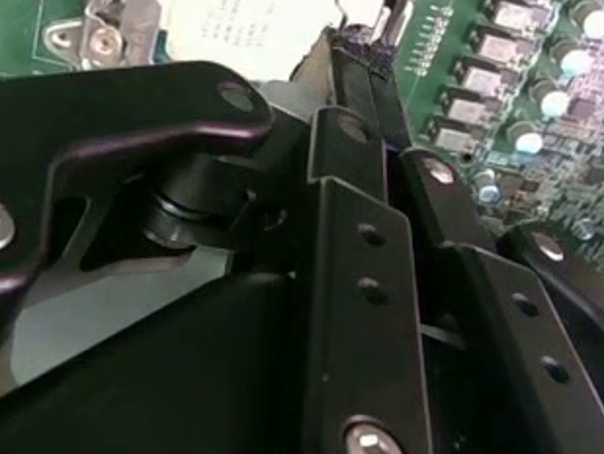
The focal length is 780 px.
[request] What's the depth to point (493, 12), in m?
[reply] Around 0.204 metres.
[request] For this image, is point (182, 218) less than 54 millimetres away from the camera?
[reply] Nope.
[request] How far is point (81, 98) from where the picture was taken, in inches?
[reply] Depth: 3.7 inches.
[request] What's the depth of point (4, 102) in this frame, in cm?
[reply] Depth: 8.7 centimetres.
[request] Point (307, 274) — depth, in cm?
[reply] Roughly 8.8 centimetres.
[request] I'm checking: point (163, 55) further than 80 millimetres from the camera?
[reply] Yep.
